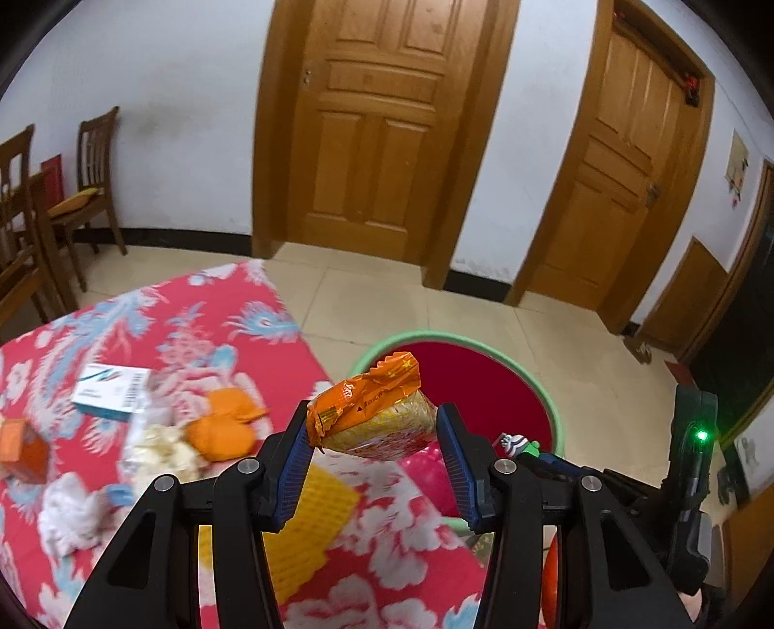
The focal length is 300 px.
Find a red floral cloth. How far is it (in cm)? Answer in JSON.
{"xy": [203, 320], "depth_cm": 29.7}
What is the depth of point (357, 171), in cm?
131.3
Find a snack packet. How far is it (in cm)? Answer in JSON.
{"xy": [373, 416], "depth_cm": 9.8}
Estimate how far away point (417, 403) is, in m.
0.105
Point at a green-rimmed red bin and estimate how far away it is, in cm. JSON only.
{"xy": [482, 391], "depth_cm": 40.1}
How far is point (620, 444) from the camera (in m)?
0.907
